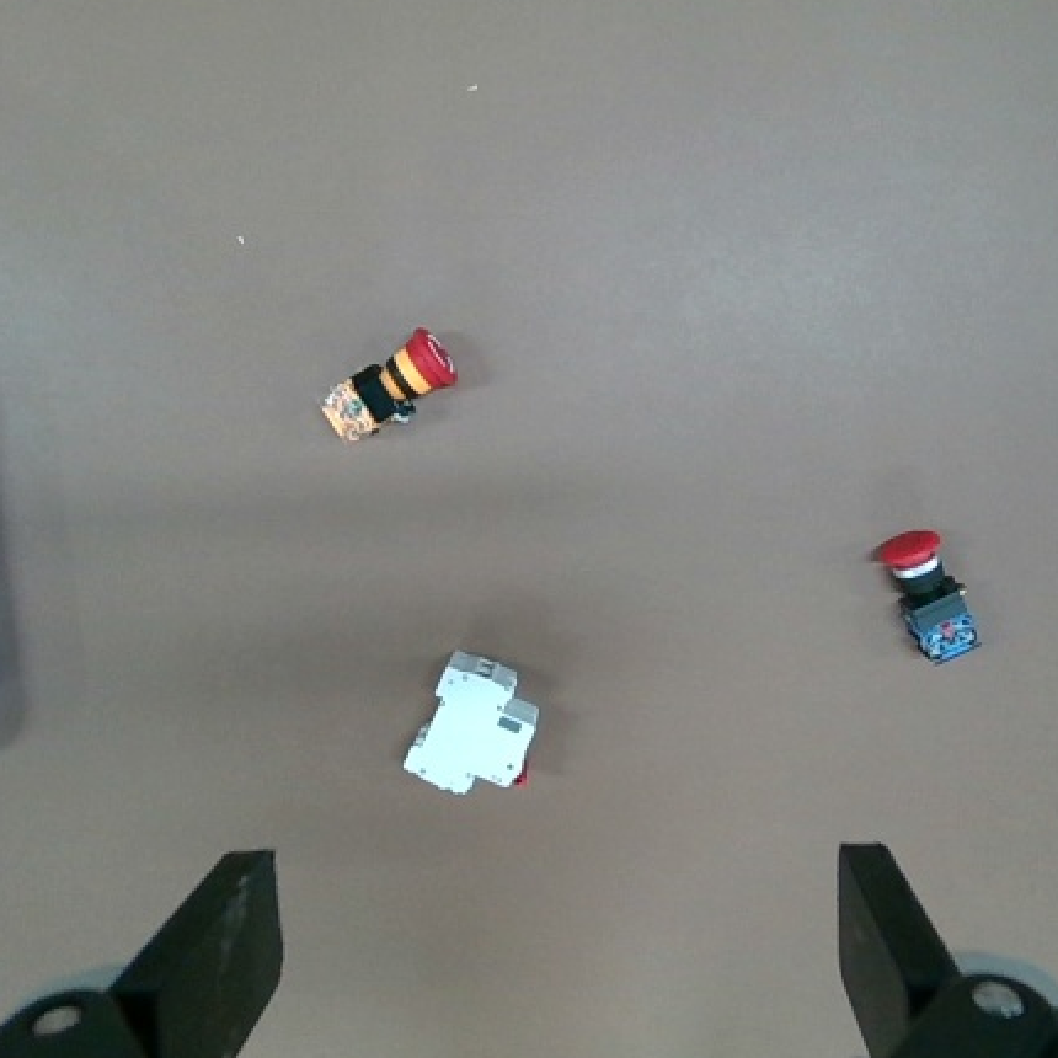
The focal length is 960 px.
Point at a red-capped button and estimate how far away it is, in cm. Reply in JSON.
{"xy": [906, 549], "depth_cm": 58.3}
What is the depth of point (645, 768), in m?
0.63
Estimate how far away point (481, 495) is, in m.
0.60
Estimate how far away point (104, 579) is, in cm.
60.6
